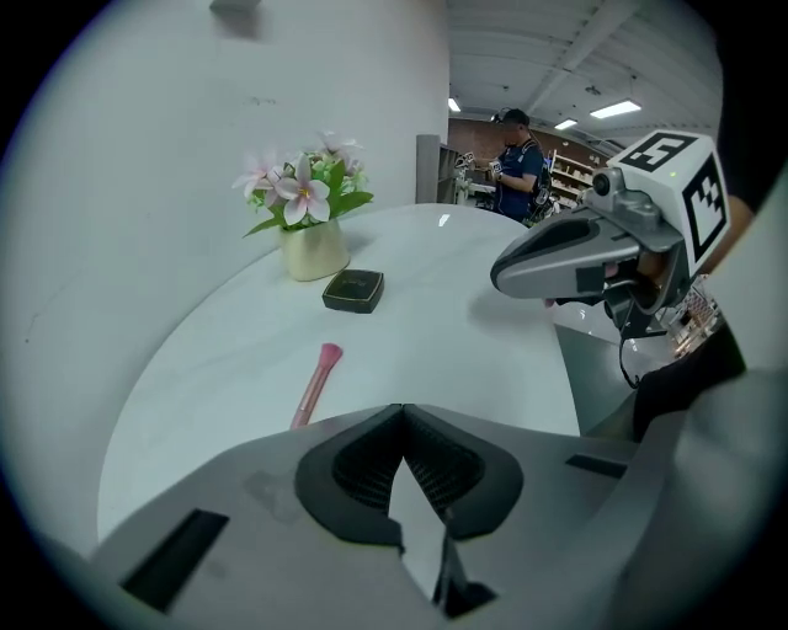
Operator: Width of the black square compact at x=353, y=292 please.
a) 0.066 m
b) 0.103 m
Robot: a
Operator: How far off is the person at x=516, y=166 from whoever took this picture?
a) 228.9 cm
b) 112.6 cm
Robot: b
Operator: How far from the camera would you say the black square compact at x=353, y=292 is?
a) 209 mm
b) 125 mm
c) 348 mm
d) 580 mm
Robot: a
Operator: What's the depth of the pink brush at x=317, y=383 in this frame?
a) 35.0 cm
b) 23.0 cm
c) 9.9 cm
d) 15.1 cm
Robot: d
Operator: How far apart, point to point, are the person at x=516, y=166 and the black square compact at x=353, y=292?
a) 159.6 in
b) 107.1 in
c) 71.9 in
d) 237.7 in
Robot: c
